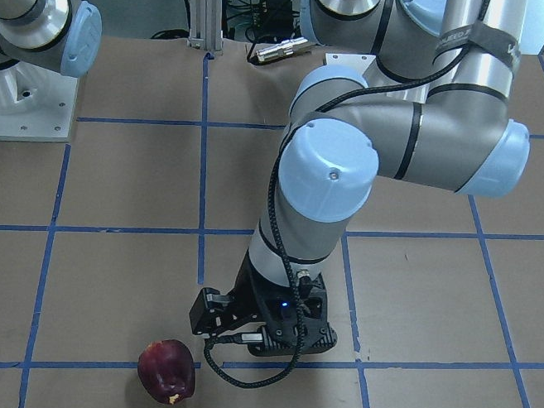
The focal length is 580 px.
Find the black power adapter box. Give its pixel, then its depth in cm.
(275, 15), 224.2 cm
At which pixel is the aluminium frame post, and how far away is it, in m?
(205, 23), 1.145 m
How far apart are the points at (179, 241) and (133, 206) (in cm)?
10.8
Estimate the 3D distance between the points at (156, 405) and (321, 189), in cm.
47.4
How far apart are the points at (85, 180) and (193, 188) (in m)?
0.190
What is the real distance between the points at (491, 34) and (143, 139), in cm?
68.1
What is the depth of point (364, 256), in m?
0.960
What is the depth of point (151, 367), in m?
0.772
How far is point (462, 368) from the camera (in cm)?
86.8
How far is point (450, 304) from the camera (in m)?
0.920
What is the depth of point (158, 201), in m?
0.997
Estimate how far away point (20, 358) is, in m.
0.845
